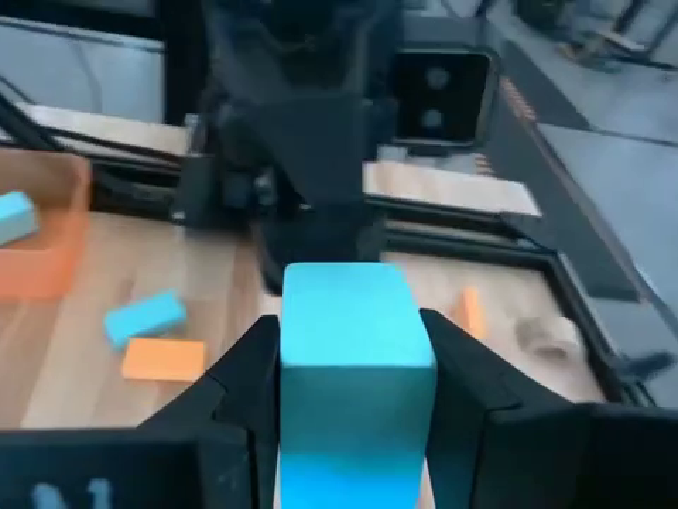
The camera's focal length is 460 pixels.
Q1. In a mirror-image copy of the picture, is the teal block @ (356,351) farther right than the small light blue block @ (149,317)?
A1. no

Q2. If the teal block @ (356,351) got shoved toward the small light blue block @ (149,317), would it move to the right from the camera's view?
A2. no

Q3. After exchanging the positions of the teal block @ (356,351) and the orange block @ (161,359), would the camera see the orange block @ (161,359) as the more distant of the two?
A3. no

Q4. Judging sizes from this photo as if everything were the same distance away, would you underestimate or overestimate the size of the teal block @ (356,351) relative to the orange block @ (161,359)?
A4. overestimate

